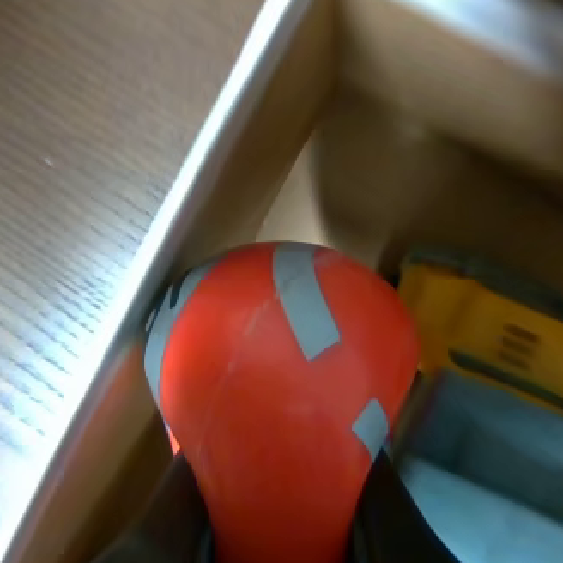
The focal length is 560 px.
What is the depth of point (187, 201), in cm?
9.9
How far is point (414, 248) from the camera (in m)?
0.171
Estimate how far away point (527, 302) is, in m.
0.140
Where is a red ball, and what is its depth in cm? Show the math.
Pixel: (280, 339)
Edges: (159, 406), (403, 402)
Size in the image = sqrt((403 - 159)^2 + (406 - 402)^2) = 244 px
Physical size ≈ 3.5 cm
Distance = focal length * physical size / size in the image = 560 * 3.5 / 244 = 8.0 cm
